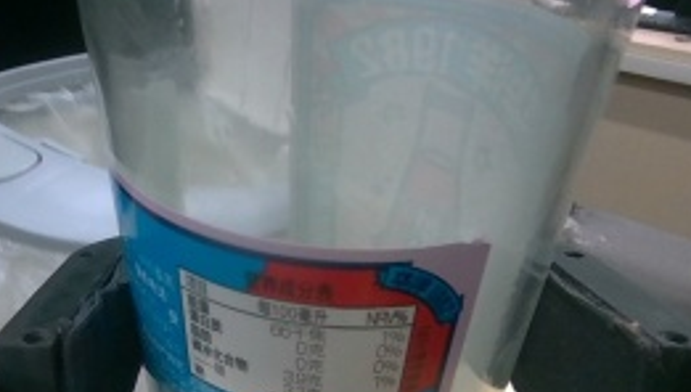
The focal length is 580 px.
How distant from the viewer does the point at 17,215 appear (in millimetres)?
160

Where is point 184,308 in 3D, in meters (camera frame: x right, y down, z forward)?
(-0.019, 0.013, 0.065)

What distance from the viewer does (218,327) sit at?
0.064 metres

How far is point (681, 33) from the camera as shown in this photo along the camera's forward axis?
1.569 metres

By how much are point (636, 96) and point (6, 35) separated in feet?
4.395

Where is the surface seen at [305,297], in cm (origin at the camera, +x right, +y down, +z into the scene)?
(-0.4, 1.1, 6.0)

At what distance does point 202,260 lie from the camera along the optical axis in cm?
6.0

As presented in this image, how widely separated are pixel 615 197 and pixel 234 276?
1.635 meters

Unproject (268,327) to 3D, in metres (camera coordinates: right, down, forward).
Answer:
(-0.008, 0.014, 0.062)

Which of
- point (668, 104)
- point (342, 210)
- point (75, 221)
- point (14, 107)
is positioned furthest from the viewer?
point (668, 104)

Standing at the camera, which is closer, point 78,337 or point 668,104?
point 78,337

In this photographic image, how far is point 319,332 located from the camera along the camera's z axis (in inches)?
2.44

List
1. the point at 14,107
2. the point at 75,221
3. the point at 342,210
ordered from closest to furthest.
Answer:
the point at 342,210
the point at 75,221
the point at 14,107

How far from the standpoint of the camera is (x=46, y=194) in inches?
6.58

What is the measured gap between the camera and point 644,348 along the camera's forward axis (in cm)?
7.4

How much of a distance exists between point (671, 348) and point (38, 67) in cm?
29.2

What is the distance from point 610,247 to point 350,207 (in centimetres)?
222.4

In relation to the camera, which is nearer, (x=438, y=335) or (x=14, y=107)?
(x=438, y=335)

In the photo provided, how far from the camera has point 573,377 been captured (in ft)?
0.282

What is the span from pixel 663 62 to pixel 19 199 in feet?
4.843

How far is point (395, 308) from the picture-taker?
62mm

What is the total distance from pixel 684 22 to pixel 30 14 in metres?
1.578

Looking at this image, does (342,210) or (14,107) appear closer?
(342,210)
